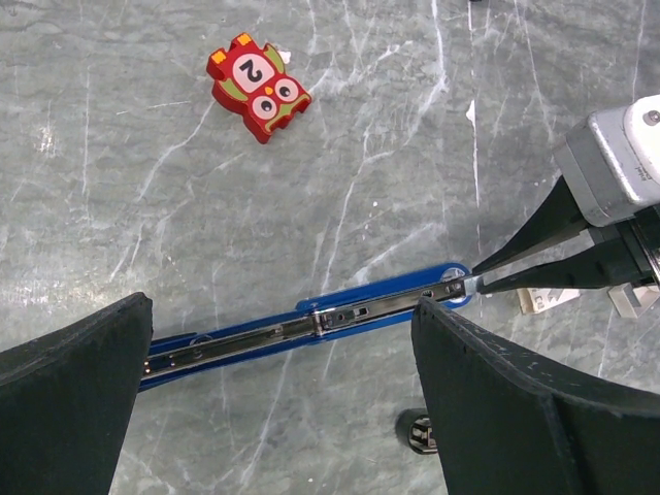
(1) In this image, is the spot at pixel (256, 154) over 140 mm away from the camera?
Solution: Yes
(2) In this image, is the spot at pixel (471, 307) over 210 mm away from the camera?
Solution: Yes
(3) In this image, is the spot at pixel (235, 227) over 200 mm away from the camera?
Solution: Yes
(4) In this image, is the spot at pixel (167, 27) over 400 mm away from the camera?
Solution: No
